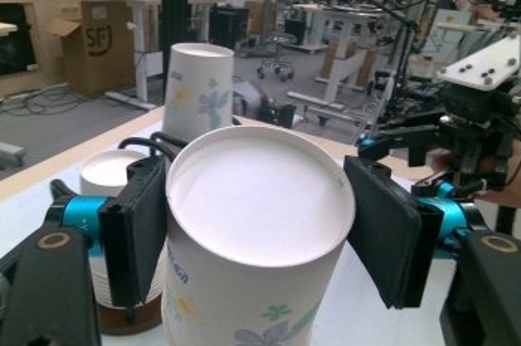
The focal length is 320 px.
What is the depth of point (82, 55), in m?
2.207
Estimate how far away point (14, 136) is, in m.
1.777
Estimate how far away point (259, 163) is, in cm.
10.3
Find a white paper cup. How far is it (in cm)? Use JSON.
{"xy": [197, 111], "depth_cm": 27.1}
